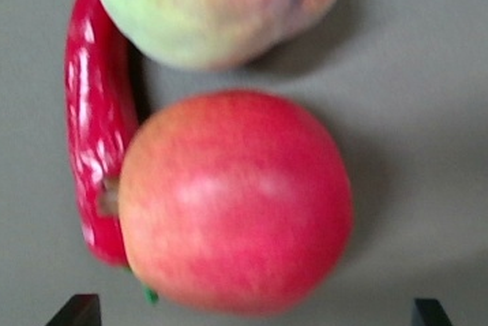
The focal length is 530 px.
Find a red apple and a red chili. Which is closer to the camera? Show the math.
Red apple: pixel (236, 201), depth ≈ 14.5 cm
Red chili: pixel (96, 128), depth ≈ 19.8 cm
Depths: 14.5 < 19.8
Answer: red apple
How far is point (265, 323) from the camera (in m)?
0.220
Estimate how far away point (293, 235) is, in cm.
14.8
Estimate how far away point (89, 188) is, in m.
0.201
